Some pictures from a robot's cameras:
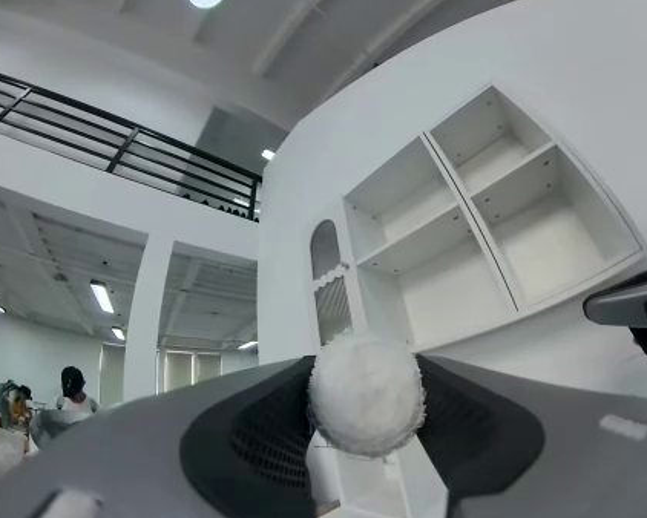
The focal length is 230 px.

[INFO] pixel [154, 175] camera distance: 2.01 m
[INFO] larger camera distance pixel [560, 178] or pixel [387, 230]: pixel [387, 230]
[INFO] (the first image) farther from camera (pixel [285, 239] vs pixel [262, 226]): pixel [262, 226]
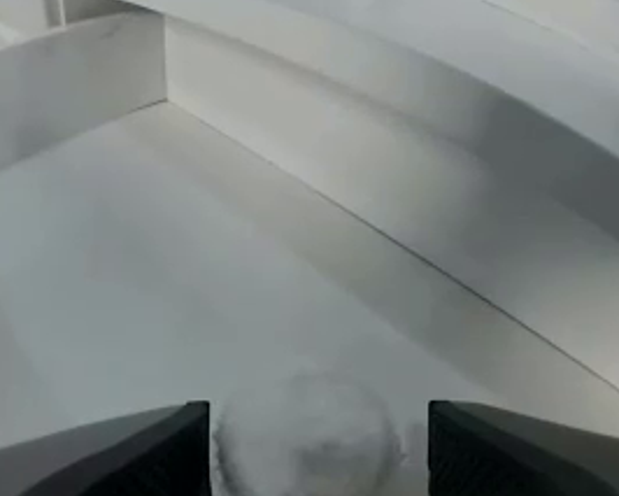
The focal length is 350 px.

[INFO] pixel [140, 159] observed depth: 0.22 m
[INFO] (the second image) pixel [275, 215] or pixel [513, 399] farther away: pixel [275, 215]
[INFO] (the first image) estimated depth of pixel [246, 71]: 3.40 m
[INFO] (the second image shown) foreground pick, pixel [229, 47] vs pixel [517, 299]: pixel [517, 299]
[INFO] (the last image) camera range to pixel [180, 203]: 0.20 m
